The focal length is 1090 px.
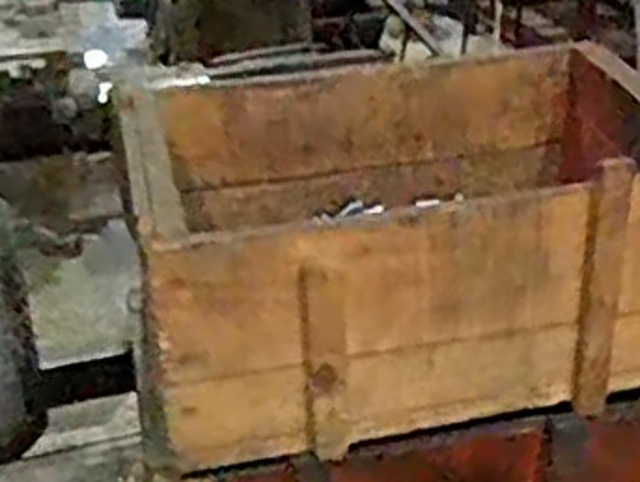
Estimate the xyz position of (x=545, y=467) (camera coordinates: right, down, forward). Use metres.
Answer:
(0.150, 0.151, 0.717)

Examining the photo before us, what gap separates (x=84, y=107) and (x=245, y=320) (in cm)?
76.7

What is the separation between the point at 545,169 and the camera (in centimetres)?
87.6

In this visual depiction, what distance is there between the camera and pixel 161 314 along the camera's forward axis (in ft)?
1.95

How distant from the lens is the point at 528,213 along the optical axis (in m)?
0.62

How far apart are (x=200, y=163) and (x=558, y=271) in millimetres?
288

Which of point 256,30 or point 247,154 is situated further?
point 256,30

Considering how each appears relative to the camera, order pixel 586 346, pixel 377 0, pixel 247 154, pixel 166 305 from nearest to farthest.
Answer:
pixel 166 305, pixel 586 346, pixel 247 154, pixel 377 0

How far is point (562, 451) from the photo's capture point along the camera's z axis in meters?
0.71

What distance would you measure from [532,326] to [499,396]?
0.06 meters

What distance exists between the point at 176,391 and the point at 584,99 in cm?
41.3

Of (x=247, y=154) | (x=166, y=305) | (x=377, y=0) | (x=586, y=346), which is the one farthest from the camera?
(x=377, y=0)

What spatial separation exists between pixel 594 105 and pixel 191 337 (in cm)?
40.7

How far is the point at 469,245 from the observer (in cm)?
61.5

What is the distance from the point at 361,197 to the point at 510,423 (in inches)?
8.98

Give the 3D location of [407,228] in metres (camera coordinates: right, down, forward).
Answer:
(0.049, -0.007, 0.604)

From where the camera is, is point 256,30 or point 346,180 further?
point 256,30

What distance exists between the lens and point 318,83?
796 mm

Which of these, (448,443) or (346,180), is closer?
(448,443)

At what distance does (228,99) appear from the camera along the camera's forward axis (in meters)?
0.79

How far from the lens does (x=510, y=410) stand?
68.4 cm

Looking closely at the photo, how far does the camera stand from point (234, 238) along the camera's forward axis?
588mm

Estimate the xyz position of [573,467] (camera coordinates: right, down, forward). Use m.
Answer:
(0.169, 0.151, 0.718)
